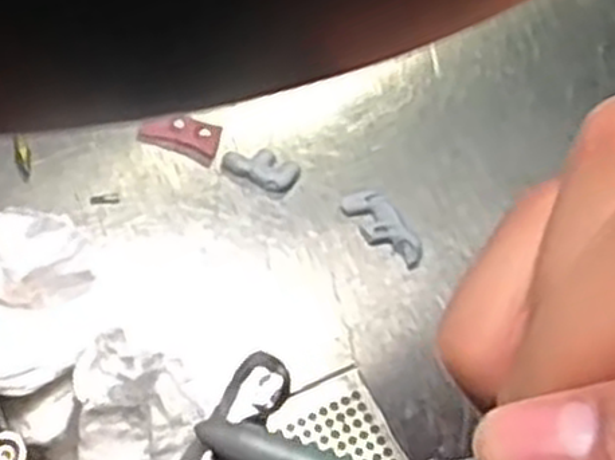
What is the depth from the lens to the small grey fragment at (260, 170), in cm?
31.3
